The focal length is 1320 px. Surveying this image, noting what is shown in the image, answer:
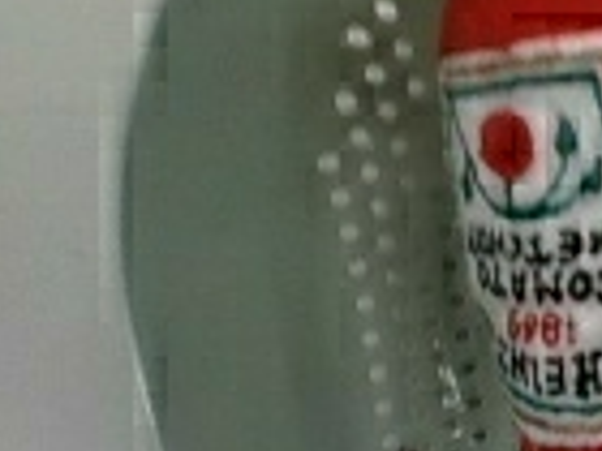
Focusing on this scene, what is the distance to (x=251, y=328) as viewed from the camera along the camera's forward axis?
0.27 meters

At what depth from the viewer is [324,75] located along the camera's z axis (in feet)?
0.84

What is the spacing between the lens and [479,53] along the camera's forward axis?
21.7 centimetres

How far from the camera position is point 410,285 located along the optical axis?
25.6 centimetres

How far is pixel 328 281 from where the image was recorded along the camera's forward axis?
260 millimetres

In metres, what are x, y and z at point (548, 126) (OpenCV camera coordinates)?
(0.040, -0.016, 0.211)

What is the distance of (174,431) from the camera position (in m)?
0.27

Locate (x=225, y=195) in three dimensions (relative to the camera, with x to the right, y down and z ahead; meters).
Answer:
(-0.015, -0.006, 0.264)

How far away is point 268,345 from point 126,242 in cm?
3.5

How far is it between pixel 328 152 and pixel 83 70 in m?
0.05

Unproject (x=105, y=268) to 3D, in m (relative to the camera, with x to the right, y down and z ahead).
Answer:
(-0.039, 0.009, 0.274)

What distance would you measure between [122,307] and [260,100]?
51mm

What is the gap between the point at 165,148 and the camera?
26.6cm

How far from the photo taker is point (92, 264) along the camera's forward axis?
275 millimetres

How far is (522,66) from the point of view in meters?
0.21
